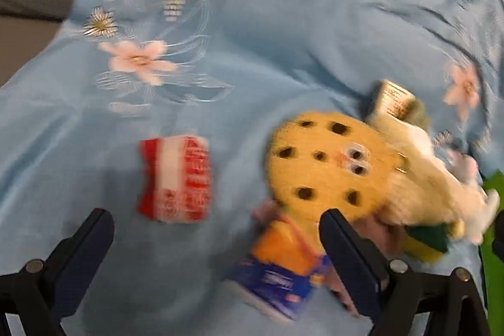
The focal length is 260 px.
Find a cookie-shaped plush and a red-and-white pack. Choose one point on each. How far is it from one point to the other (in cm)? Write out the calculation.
Cookie-shaped plush: at (328, 167), depth ≈ 20.2 cm
Red-and-white pack: at (176, 180), depth ≈ 17.0 cm
Offset in the image plane ≈ 12.0 cm
Depth offset = 20.2 − 17.0 = 3.2 cm
Straight-line distance = √(offset in the image plane² + depth offset²) = √(12.0² + 3.2²) = 12.4 cm
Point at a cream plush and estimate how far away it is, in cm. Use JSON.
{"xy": [430, 184], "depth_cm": 17.8}
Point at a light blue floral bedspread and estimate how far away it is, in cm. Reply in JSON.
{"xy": [261, 2], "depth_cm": 29.8}
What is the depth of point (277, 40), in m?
0.32
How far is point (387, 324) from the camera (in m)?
0.04
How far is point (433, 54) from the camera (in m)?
0.26
